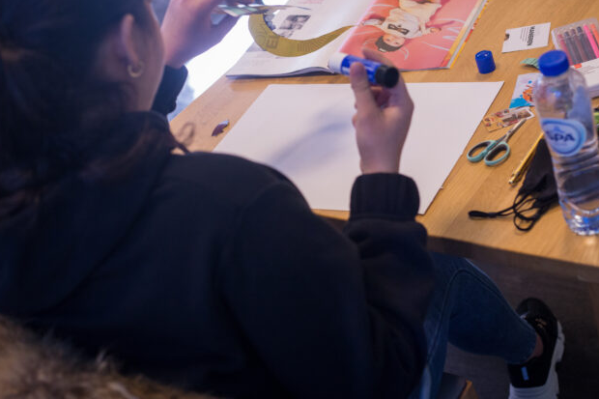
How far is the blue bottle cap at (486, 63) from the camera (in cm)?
110.8
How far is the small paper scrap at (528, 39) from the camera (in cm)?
114.9
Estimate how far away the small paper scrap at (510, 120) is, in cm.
100.8
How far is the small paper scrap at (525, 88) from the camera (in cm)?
104.6
